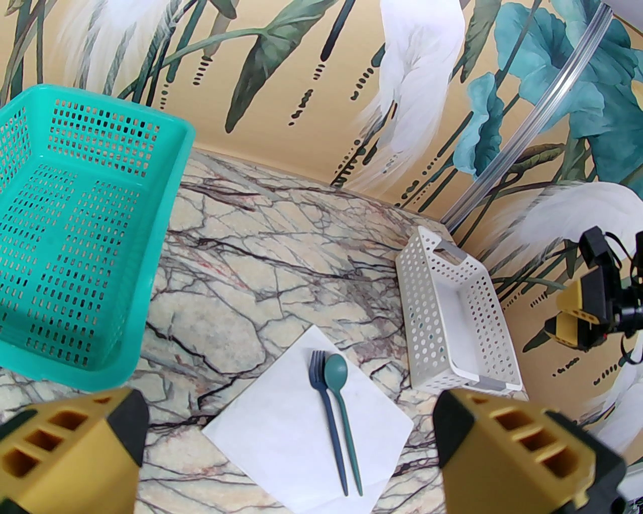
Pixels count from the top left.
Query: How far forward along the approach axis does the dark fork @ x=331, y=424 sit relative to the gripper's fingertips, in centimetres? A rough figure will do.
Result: Roughly 14 cm ahead of the tips.
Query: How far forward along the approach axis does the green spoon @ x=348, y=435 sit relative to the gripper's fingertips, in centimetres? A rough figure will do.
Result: Roughly 13 cm ahead of the tips.
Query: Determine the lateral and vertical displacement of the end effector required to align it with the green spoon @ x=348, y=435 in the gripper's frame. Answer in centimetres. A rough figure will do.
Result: To center the green spoon @ x=348, y=435 on the tool axis, the gripper moves 7 cm to the right and 25 cm down.
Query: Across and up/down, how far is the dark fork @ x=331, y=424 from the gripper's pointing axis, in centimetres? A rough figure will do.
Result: Aligning the claw with the dark fork @ x=331, y=424 in the gripper's own frame takes 5 cm to the right and 24 cm down.
